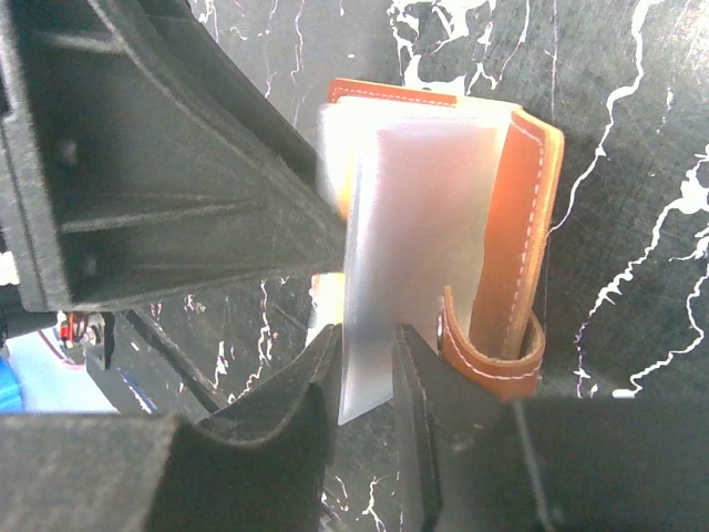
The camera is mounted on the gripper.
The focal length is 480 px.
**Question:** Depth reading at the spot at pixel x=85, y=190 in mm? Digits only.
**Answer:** 119

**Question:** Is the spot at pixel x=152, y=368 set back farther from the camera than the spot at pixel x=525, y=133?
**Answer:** yes

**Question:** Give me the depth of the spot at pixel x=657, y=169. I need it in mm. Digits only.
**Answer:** 136

